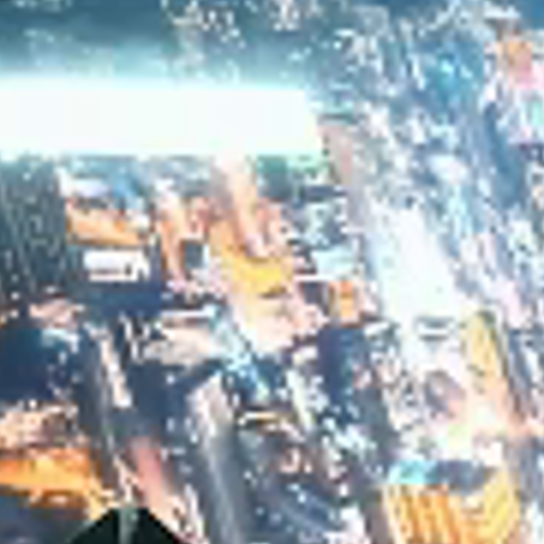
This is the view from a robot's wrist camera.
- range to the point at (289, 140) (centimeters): 89
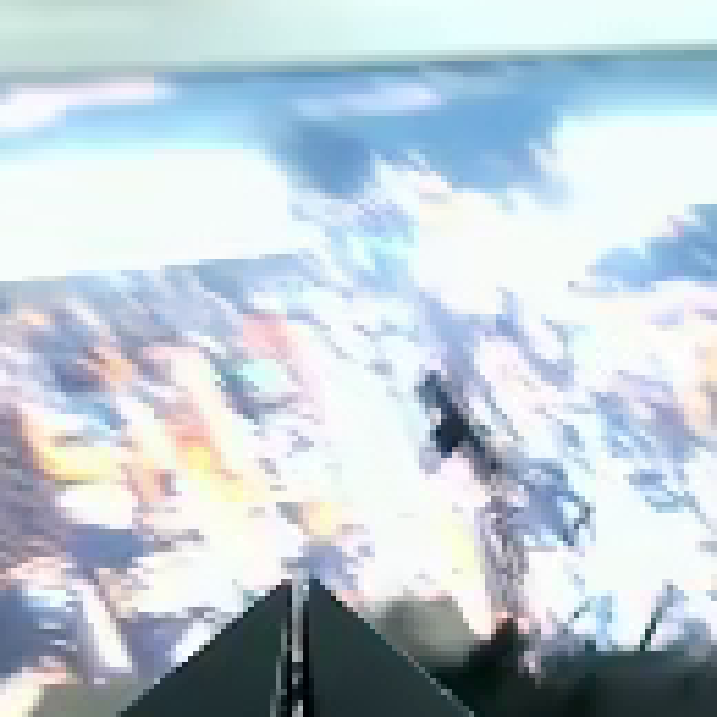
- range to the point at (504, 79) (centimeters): 114
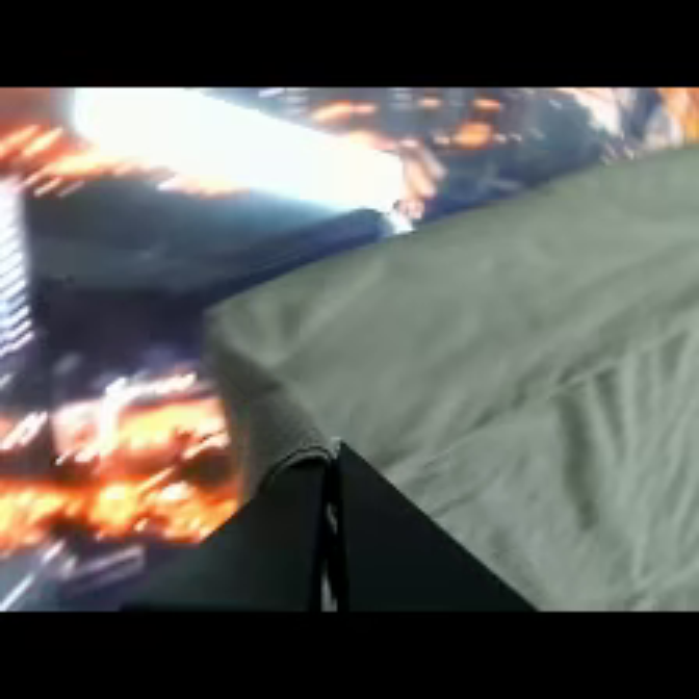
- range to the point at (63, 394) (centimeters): 23
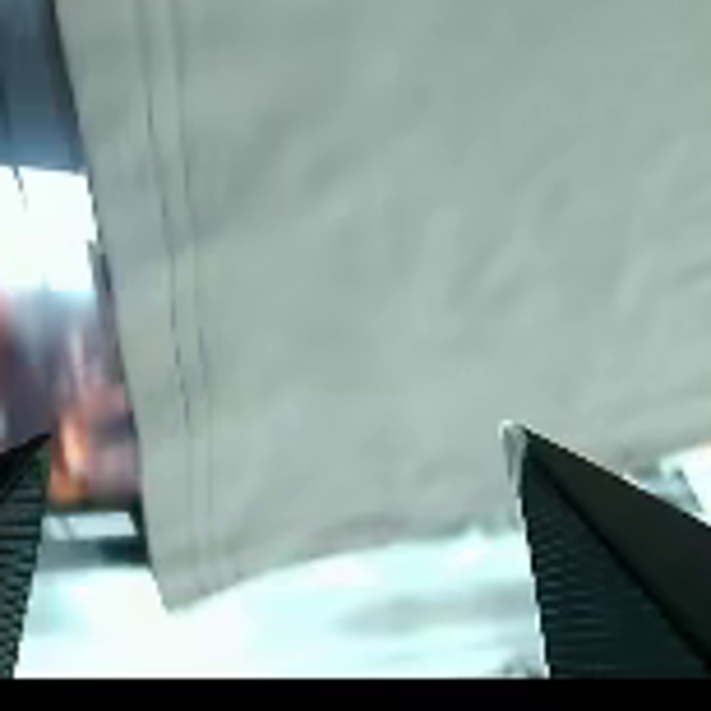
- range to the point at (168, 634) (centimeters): 43
